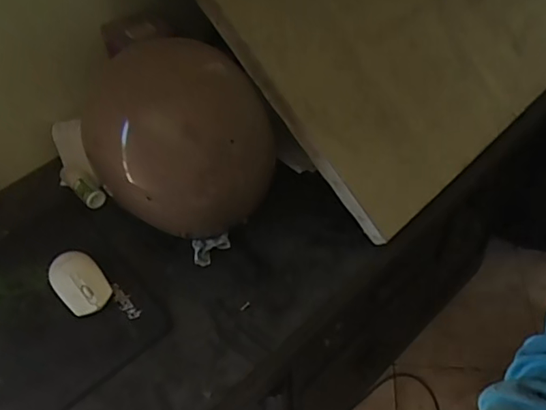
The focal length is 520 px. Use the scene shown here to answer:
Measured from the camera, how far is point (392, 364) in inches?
55.94

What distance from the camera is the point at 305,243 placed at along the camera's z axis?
0.725 meters

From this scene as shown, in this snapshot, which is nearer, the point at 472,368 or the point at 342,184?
the point at 342,184

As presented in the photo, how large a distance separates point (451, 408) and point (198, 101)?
115.2cm

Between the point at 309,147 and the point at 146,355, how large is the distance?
1.096 ft

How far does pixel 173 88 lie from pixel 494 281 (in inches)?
49.15

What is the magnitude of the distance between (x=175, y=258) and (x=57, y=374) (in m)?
0.202

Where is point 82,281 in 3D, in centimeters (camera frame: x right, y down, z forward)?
(-24.4, 9.8, 66.4)

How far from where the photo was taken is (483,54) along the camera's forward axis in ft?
2.894

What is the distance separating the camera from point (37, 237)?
743 millimetres

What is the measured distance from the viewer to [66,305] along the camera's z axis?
660 millimetres

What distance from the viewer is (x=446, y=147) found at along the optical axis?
2.530ft

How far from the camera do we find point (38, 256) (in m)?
0.722

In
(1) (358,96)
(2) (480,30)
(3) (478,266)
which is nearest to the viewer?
(1) (358,96)

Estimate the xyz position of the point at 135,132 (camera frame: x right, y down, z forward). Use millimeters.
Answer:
(-169, -90, 635)

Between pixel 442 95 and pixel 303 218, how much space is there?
0.281 m

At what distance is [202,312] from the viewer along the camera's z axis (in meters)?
0.654

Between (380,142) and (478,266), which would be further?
(478,266)

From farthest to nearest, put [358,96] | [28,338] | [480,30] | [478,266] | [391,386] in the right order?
[478,266]
[391,386]
[480,30]
[358,96]
[28,338]

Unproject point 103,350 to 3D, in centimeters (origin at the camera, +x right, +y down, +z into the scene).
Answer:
(-20.6, 17.7, 62.8)

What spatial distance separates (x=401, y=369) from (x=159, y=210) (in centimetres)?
102.3

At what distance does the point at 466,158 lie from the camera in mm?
781

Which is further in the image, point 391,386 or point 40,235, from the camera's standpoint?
point 391,386
